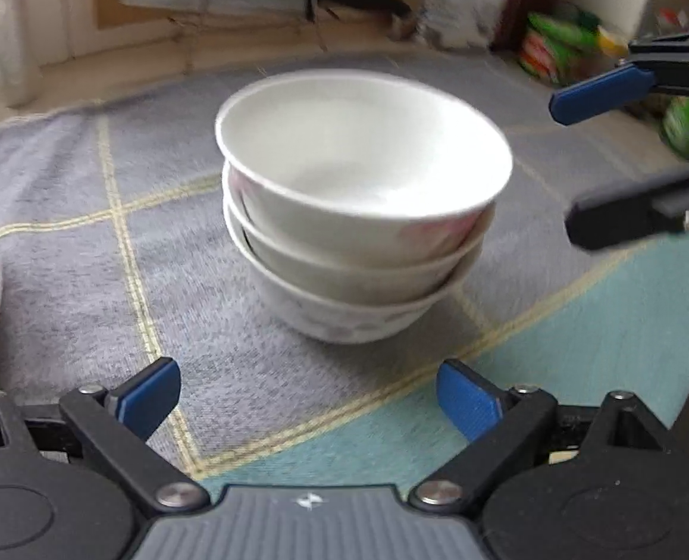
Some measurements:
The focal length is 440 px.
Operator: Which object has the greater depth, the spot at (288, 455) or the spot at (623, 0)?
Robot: the spot at (623, 0)
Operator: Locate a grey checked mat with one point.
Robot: (88, 275)
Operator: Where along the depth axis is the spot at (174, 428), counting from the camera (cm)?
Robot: 16.2 centimetres
